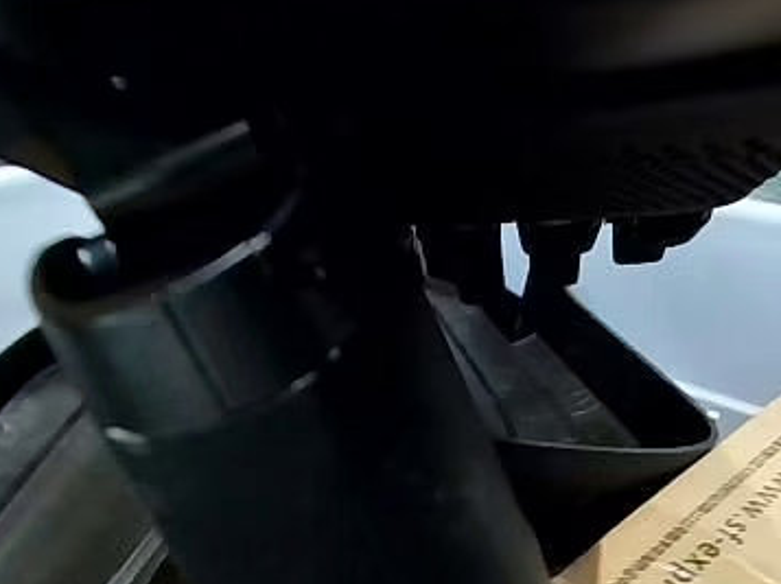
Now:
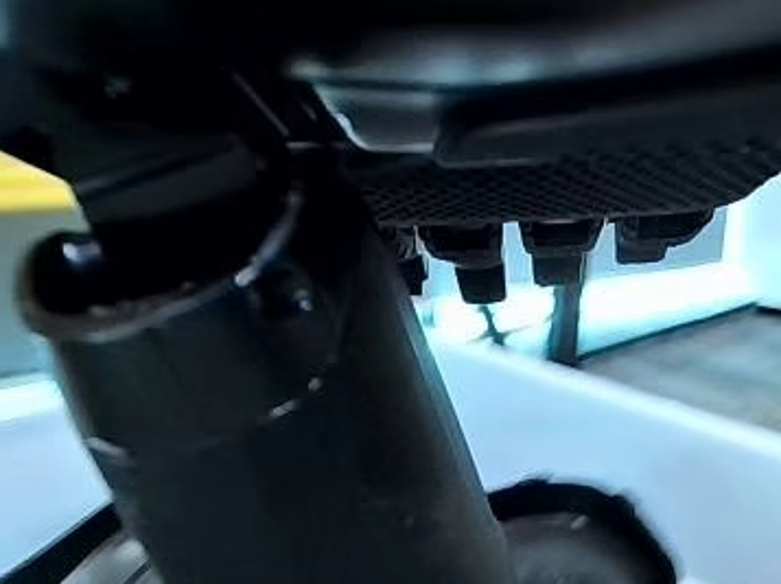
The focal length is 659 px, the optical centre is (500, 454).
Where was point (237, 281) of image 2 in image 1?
on the gripper
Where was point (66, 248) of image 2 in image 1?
on the gripper
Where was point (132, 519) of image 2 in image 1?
on the gripper
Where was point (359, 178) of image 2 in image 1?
on the gripper
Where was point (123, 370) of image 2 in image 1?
on the gripper
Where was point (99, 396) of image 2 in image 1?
on the gripper
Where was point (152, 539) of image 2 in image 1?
on the gripper
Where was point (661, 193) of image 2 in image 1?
on the gripper
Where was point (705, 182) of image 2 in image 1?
on the gripper
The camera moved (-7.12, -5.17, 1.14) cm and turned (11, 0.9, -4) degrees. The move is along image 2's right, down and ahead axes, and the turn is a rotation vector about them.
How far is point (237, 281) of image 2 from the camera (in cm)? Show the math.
In image 1: it moves with the camera, so can't triangulate
Depth by eye: about 5.1 cm
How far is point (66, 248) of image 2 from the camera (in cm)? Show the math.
In image 1: it moves with the camera, so can't triangulate
Depth by eye: about 5.5 cm
